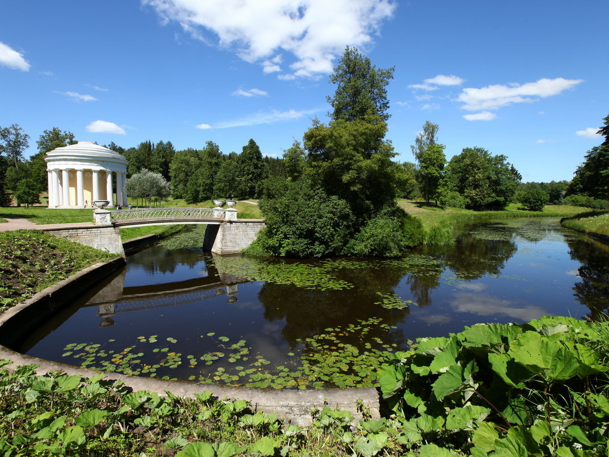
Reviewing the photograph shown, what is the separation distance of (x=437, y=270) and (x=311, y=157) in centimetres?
976

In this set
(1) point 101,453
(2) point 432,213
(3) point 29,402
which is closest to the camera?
(1) point 101,453

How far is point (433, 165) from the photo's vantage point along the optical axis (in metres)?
50.0

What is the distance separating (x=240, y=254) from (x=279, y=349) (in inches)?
490

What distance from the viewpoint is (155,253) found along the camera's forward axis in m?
20.2

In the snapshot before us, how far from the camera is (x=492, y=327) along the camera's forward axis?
3319 millimetres

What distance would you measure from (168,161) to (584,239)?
7185 centimetres

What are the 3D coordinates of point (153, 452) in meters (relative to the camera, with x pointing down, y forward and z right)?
(2.13, 3.04, -1.44)

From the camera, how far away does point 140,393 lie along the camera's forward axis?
3.63 m

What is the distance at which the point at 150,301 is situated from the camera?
1082cm

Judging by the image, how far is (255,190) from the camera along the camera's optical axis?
4948 centimetres

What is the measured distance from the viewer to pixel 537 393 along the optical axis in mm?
2641

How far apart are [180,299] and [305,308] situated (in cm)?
449

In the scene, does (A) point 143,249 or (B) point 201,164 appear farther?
(B) point 201,164

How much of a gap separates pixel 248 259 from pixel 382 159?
9.52m

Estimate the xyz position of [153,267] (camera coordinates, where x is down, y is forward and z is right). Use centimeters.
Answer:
(201, 1637, -776)

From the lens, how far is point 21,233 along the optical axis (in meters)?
13.0

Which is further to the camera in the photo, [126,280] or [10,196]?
[10,196]

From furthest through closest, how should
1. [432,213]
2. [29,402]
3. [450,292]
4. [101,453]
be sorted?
[432,213]
[450,292]
[29,402]
[101,453]

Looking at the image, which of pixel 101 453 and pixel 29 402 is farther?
pixel 29 402

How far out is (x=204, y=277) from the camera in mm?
14391

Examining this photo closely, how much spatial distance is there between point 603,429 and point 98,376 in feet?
15.6

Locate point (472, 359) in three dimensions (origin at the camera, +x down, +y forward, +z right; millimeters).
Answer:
(1248, 3179, 1606)
